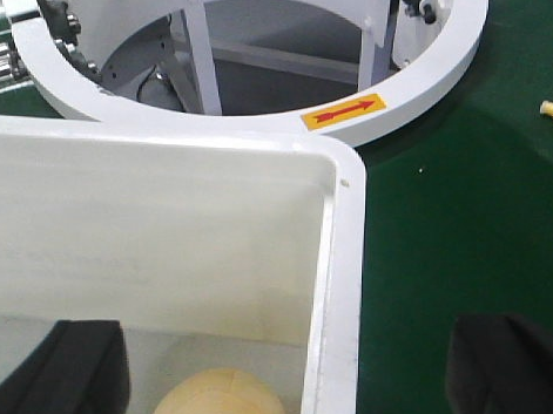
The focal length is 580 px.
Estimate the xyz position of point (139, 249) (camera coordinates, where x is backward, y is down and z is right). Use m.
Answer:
(-0.380, 0.028, -0.089)

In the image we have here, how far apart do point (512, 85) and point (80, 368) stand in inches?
24.91

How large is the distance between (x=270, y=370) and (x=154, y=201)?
17.3 centimetres

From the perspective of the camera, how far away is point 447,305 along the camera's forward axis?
1.559ft

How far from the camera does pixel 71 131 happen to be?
0.314m

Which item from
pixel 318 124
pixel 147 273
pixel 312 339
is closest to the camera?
pixel 312 339

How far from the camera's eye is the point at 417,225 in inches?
20.71

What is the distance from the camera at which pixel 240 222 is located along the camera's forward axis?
341 mm

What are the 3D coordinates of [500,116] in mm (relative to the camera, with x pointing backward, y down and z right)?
(-605, -95, 234)

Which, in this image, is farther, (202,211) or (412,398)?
(412,398)

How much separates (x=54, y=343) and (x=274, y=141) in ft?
0.670

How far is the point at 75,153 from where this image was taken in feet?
1.054

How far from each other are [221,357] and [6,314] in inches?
7.15

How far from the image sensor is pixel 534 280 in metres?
0.483

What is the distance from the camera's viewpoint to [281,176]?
304 mm

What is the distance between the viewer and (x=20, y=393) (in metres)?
0.089

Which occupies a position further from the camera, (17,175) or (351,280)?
(17,175)

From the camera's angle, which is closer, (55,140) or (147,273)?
(55,140)

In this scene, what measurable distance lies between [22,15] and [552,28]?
0.620 m

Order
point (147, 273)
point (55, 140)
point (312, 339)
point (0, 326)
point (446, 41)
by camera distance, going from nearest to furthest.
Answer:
point (312, 339) < point (55, 140) < point (147, 273) < point (0, 326) < point (446, 41)

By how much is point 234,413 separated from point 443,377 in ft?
0.587

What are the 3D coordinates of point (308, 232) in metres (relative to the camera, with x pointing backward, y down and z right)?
(-0.334, 0.015, 0.018)

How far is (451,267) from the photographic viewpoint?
1.630 ft
